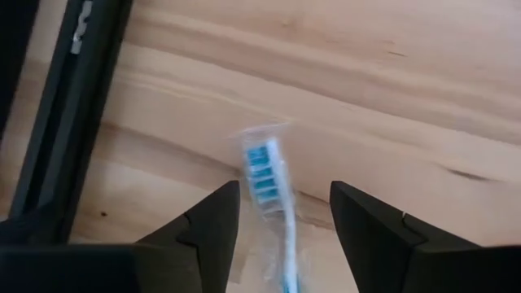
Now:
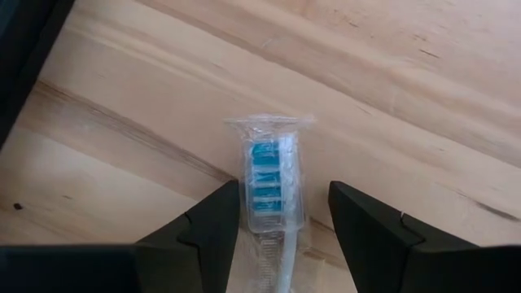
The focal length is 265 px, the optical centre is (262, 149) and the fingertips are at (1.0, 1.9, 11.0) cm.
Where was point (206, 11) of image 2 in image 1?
[216, 50]
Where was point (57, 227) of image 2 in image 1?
[133, 226]
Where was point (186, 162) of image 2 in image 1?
[214, 166]
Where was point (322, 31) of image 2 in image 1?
[308, 50]
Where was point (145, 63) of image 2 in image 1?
[174, 97]
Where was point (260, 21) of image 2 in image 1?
[258, 51]
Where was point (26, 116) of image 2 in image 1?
[98, 150]
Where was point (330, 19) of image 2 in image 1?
[313, 40]
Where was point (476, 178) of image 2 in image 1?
[446, 150]
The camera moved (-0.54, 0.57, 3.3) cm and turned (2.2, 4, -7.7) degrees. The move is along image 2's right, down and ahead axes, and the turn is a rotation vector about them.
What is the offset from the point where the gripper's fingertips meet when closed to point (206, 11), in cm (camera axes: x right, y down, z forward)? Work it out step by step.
Match in image 1: (216, 50)
Lens distortion: small
Corrected for the turn = (216, 50) rotated by (-2.2, -4, 7.7) degrees = (211, 54)
Parallax in y = 54 − 11 = 43 px
Pixels from centre = 54 − 149 = -95 px
Depth = (focal length × move down − pixels from centre × move ahead) ÷ parallax = (265 × 0.57 − (-95) × 3.3) ÷ 43 = (151.05 − (-313.5)) ÷ 43 = 464.55 ÷ 43 = 10.8 cm
Right of the camera = (x − centre x) × depth ÷ focal length = (206 − 262) × 10.8 ÷ 265 = -2.3 cm
Down from the camera = (y − centre y) × depth ÷ focal length = (11 − 149) × 10.8 ÷ 265 = -5.6 cm
Offset = (right, down, depth) − fingertips = (-2.3, -5.6, 10.8) − (1.0, 1.9, 11.0) = (-3.3, -7.5, -0.2) cm
Between the fingers? no
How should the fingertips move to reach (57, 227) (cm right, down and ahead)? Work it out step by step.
Match in image 1: (133, 226)
Lens distortion: small
Corrected for the turn = (133, 226) rotated by (-2.2, -4, 7.7) degrees = (97, 220)
Parallax in x = 97 − 57 = 40 px
Pixels from centre = 97 − 262 = -165 px
Depth = (focal length × move right − pixels from centre × move ahead) ÷ parallax = (265 × (-0.54) − (-165) × 3.3) ÷ 40 = (-143.1 − (-544.5)) ÷ 40 = 401.4 ÷ 40 = 10.0 cm
Right of the camera ≈ -7.9 cm
Down from the camera ≈ 3.0 cm
Offset = (right, down, depth) − fingertips = (-7.9, 3.0, 10.0) − (1.0, 1.9, 11.0) = (-8.9, 1.1, -1.0) cm
Between the fingers? no
